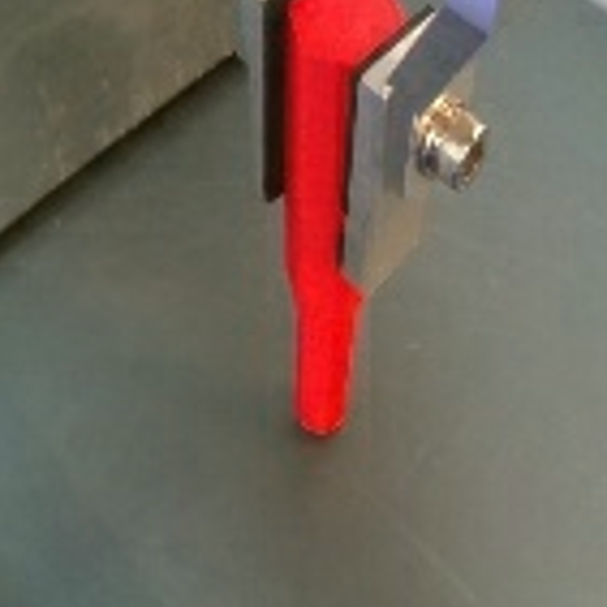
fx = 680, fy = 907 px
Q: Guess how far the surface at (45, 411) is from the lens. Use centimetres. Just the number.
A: 20.2
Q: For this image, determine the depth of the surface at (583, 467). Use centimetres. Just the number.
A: 19.6
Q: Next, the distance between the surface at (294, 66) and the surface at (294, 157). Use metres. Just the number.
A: 0.015
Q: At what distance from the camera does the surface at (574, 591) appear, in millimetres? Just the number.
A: 177
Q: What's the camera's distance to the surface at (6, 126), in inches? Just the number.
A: 9.0
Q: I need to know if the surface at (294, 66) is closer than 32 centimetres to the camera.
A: yes
